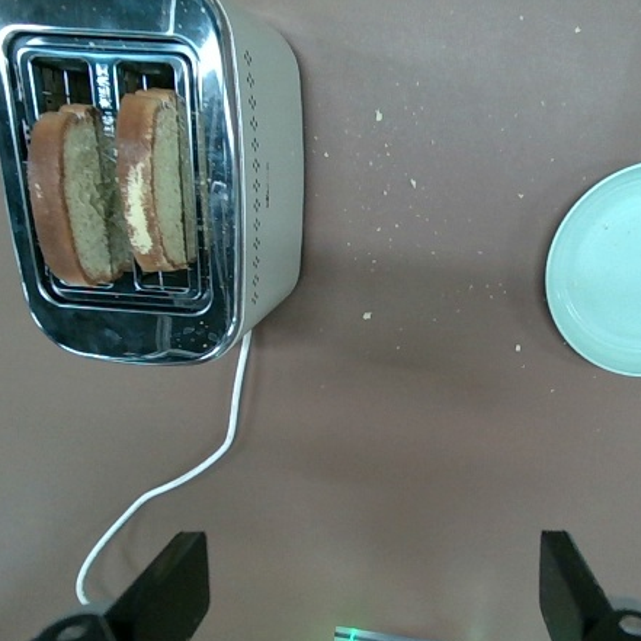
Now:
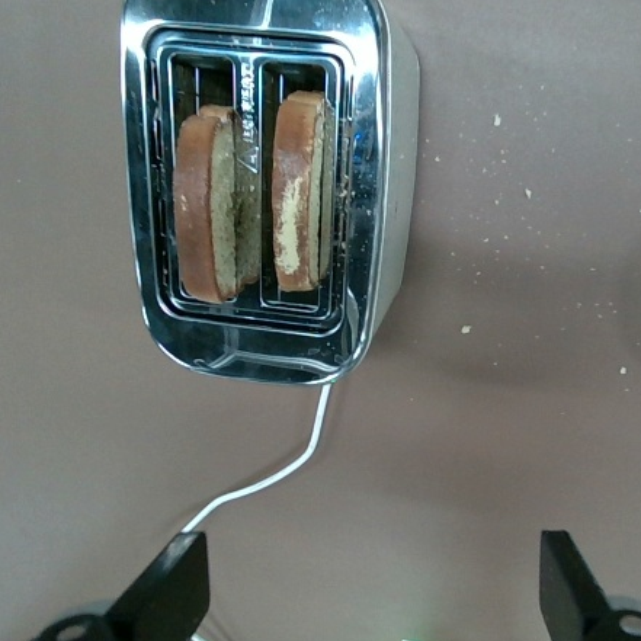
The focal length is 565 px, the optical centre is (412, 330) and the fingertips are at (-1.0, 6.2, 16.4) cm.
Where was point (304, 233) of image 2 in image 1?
[152, 214]
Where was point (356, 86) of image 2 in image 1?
[201, 81]
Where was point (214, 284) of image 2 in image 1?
[78, 266]
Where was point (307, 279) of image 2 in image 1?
[164, 259]
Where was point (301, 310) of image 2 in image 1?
[174, 292]
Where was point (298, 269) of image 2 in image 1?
[152, 249]
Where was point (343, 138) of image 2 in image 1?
[197, 130]
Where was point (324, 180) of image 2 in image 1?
[183, 170]
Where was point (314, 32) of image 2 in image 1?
[159, 33]
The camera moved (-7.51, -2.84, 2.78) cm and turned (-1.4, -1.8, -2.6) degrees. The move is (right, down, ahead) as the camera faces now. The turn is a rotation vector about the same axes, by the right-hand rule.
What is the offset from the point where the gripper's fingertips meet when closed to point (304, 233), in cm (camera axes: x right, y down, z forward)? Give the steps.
In image 1: (152, 214)
Lens distortion: small
Without the rotation = (152, 214) rotated by (1.4, 1.8, 2.6) degrees = (178, 190)
Disparity in x = 178 - 304 = -126 px
Pixels from centre = 178 - 412 = -234 px
Depth = (focal length * move right - pixels from centre * move ahead) / disparity = (565 * (-7.51) - (-234) * 2.78) / (-126) = (-4243.15 - (-650.52)) / (-126) = -3592.63 / (-126) = 28.5 cm
Right of the camera = (x - centre x) * depth / focal length = (304 - 412) * 28.5 / 565 = -5.4 cm
Down from the camera = (y - centre y) * depth / focal length = (233 - 330) * 28.5 / 565 = -4.9 cm
Offset = (right, down, depth) - fingertips = (-5.4, -4.9, 28.5) - (-1.0, 6.2, 16.4) = (-4.4, -11.1, 12.1) cm
Between the fingers? no
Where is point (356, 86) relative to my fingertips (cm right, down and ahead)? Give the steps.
In image 1: (201, 81)
Lens distortion: small
Without the rotation = (201, 81) rotated by (1.4, 1.8, 2.6) degrees = (231, 58)
Disparity in x = 231 - 356 = -125 px
Pixels from centre = 231 - 412 = -181 px
Depth = (focal length * move right - pixels from centre * move ahead) / disparity = (565 * (-7.51) - (-181) * 2.78) / (-125) = (-4243.15 - (-503.18)) / (-125) = -3739.97 / (-125) = 29.9 cm
Right of the camera = (x - centre x) * depth / focal length = (356 - 412) * 29.9 / 565 = -3.0 cm
Down from the camera = (y - centre y) * depth / focal length = (86 - 330) * 29.9 / 565 = -12.9 cm
Offset = (right, down, depth) - fingertips = (-3.0, -12.9, 29.9) - (-1.0, 6.2, 16.4) = (-2.0, -19.1, 13.5) cm
Between the fingers? no
